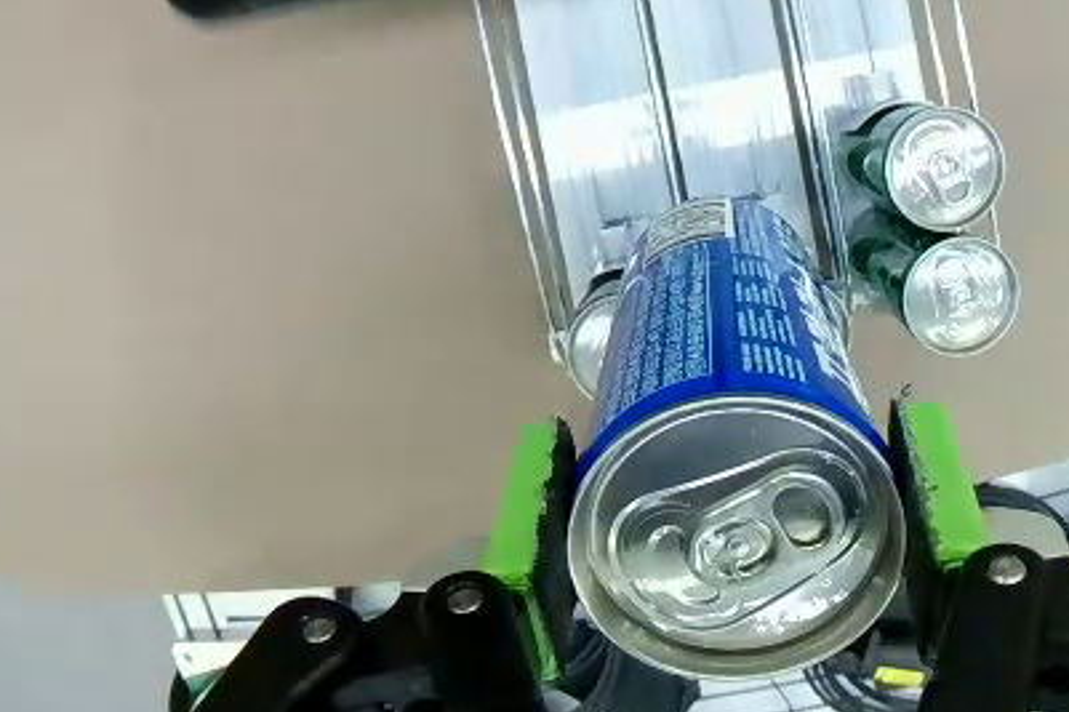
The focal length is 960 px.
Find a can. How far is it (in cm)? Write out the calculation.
Location: (931, 161)
Endpoints: (892, 207), (967, 113)
Size in pixels = √((967 - 892)² + (207 - 113)²) = 120 px
True size ≈ 5.2 cm
Depth = focal length × true size / size in pixels = 960 × 5.2 / 120 = 41.6 cm
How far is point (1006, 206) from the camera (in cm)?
53.8
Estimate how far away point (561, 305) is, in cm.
54.3
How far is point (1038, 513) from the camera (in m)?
0.705
